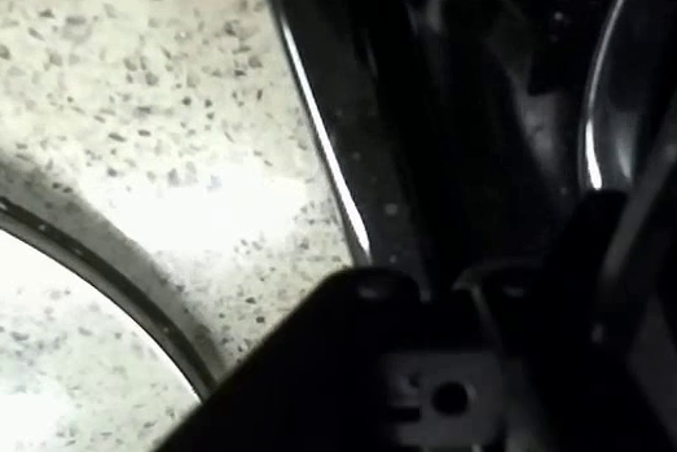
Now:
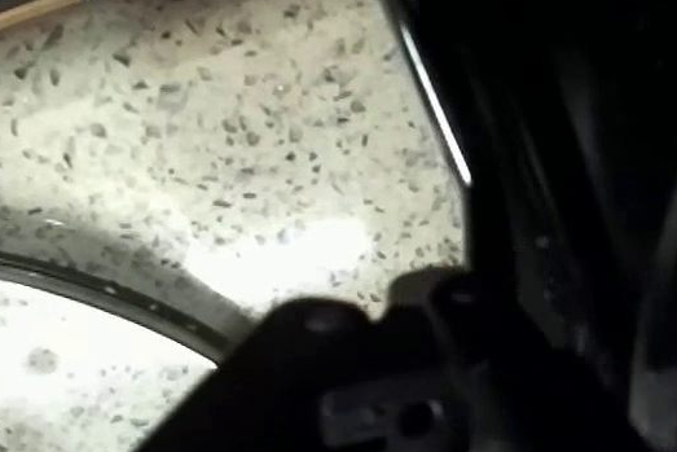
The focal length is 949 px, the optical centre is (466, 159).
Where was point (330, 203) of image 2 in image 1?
[221, 151]
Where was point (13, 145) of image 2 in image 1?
out of view
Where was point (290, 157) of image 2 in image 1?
[186, 101]
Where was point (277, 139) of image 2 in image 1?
[175, 82]
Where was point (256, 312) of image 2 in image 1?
[142, 245]
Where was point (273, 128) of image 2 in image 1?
[172, 72]
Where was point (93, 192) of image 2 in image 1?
out of view
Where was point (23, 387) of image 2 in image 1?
out of view
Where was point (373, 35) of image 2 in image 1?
out of view
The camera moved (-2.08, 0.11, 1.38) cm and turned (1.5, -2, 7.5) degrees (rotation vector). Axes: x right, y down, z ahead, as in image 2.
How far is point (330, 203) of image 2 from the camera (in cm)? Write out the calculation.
Match in image 1: (221, 151)
Lens distortion: small
With the camera's turn undone = (221, 151) rotated by (-1.5, 2, -7.5) degrees = (258, 205)
Parallax in x = 258 − 330 = -72 px
Pixels from centre = 258 − 466 = -208 px
Depth = (focal length × move right − pixels from centre × move ahead) ÷ parallax = (949 × (-2.08) − (-208) × 1.38) ÷ (-72) = (-1973.92 − (-287.04)) ÷ (-72) = -1686.88 ÷ (-72) = 23.4 cm
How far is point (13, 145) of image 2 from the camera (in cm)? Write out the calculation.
Match in image 1: out of view, so can't triangulate
Depth by eye ≈ 21.9 cm
